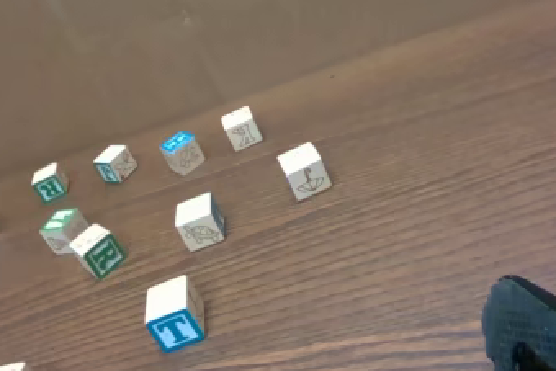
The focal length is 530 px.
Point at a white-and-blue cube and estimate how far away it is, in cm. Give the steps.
Location: (183, 157)
Edge pixels: (172, 135), (192, 169)
Apparent span = sqrt((192 - 172)^2 + (169 - 135)^2) = 39 px
Physical span ≈ 3.9 cm
Depth = focal length * physical span / apparent span = 530 * 3.9 / 39 = 53.0 cm
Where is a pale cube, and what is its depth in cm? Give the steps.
Location: (198, 218)
Edge pixels: (191, 200), (209, 246)
Apparent span = sqrt((209 - 191)^2 + (246 - 200)^2) = 49 px
Physical span ≈ 3.8 cm
Depth = focal length * physical span / apparent span = 530 * 3.8 / 49 = 41.1 cm
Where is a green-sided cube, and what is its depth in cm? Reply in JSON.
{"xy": [49, 183], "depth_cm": 60.4}
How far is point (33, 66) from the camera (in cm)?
67.1
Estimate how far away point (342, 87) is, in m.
0.56
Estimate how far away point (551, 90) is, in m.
0.41
